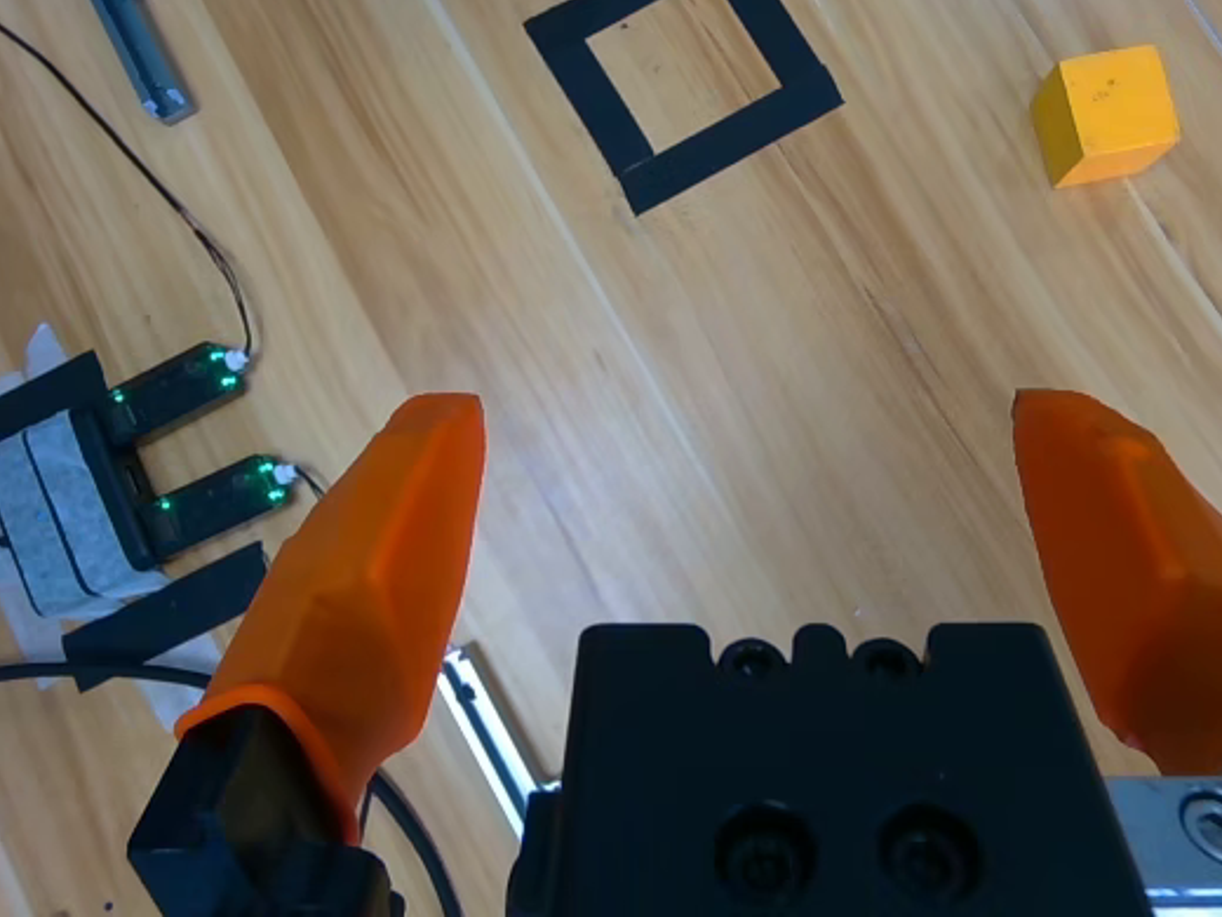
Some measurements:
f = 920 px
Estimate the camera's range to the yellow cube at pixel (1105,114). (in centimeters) ~35 cm
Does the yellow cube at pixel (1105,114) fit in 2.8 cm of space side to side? no
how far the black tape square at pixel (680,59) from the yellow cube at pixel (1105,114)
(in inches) ~7 in
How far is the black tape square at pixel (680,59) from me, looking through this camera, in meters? ~0.40 m
